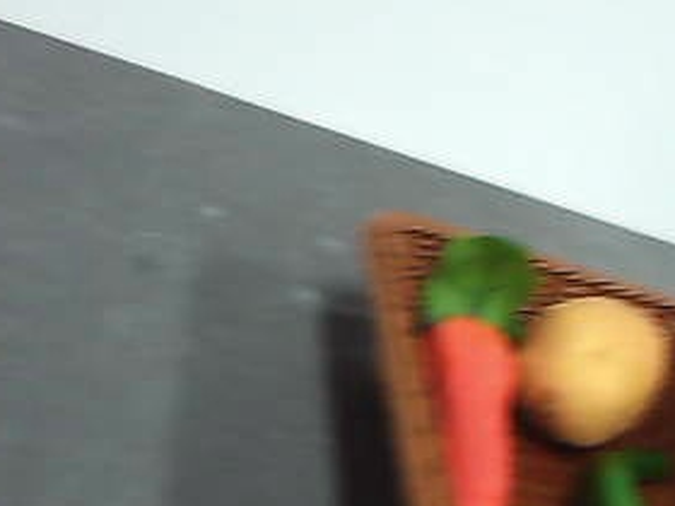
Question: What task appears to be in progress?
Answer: Unclear; possibly handling produce in a basket.

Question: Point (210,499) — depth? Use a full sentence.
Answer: In this image, the depth of point (210,499) is roughly 382 mm.

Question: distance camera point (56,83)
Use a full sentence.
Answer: The z-distance from the camera to point (56,83) is 680 mm.

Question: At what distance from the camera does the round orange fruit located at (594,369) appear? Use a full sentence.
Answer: The range from the camera to the round orange fruit located at (594,369) is 445 mm.

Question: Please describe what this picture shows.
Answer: A blurry, tilted view shows a brown woven basket on a grey surface, holding an orange-red carrot-like item with a green top, a round yellow-orange item and part of a green item.

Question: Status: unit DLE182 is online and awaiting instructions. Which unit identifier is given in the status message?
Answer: DLE182

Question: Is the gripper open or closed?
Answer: The gripper is not visible, so its state cannot be determined.

